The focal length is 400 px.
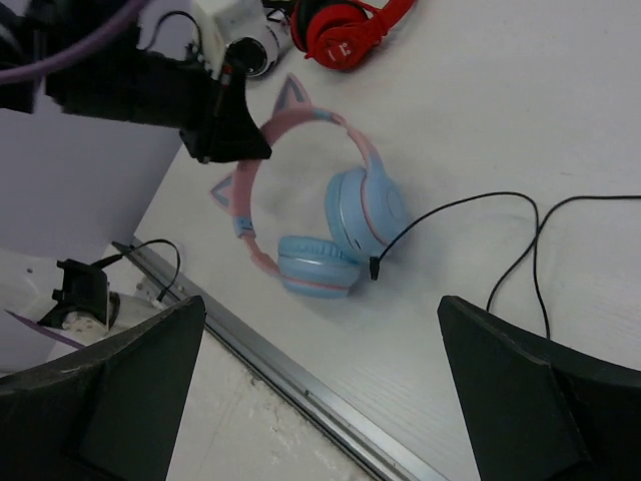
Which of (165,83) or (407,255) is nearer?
(165,83)

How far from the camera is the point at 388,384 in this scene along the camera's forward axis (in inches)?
14.15

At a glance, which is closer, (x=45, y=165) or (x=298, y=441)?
(x=298, y=441)

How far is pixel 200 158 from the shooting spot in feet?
1.221

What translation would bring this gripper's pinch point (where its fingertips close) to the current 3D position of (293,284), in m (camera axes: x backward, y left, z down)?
(-0.219, 0.027, 0.015)

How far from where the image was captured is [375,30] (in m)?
0.494

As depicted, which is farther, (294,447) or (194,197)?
(194,197)

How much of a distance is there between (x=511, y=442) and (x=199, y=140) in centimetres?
34.4

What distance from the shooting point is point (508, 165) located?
1.202 ft

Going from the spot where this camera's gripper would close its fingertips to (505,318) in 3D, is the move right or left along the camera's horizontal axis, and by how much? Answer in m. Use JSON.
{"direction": "right", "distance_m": 0.149}

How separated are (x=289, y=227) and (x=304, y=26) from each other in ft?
0.907

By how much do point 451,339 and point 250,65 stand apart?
635 mm

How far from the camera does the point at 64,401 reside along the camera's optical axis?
7.0cm

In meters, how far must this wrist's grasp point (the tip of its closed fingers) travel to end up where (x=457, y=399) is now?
0.229

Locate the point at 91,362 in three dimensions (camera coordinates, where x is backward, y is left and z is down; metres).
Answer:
(-0.086, 0.052, 0.026)

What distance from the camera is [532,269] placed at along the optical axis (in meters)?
0.322

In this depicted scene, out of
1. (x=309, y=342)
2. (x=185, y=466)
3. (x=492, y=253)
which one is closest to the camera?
(x=492, y=253)

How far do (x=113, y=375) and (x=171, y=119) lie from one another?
0.305m

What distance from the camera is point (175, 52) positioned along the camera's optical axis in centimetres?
78.0

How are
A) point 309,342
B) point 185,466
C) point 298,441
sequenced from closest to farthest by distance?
1. point 298,441
2. point 309,342
3. point 185,466

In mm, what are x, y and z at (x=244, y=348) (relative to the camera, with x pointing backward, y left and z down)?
(-483, 99, 129)

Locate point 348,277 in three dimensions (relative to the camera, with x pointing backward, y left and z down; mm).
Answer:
(-358, -20, 31)

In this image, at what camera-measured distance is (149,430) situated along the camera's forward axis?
103 mm

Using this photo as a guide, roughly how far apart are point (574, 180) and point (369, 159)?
0.173 m

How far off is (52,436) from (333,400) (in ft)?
1.137

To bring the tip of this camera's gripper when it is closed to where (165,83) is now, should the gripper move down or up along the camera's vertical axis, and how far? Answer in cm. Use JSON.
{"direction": "up", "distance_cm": 15.5}

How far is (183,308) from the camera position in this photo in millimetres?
133
